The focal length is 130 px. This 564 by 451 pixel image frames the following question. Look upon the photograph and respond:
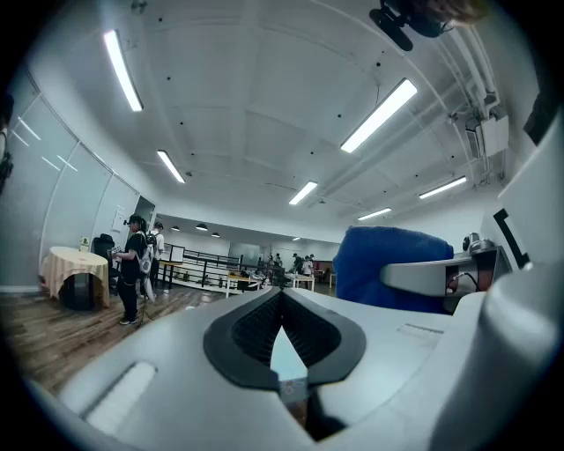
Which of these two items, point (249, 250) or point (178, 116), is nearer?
point (178, 116)

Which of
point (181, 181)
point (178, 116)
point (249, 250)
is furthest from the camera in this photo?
point (249, 250)

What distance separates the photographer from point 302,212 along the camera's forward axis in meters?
5.16

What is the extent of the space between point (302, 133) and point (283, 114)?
0.55 m

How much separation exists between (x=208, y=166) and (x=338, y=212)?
5.19 m

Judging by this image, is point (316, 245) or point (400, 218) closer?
point (400, 218)

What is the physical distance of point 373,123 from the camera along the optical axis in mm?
1150

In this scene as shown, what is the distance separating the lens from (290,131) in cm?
239.3

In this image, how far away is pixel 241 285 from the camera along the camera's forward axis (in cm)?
423.8

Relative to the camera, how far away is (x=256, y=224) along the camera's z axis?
454.9cm

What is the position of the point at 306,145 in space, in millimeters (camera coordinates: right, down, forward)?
(560, -1701, 2675)

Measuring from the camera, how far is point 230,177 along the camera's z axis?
4.07 meters

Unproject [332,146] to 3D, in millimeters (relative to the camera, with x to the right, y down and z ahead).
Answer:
(1124, -1652, 2553)

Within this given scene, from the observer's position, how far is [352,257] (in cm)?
14.1

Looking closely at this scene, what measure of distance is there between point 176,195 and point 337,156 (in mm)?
5121

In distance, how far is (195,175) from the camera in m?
4.00

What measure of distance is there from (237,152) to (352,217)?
17.208 feet

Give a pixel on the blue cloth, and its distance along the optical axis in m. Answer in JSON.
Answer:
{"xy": [379, 247], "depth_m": 0.125}
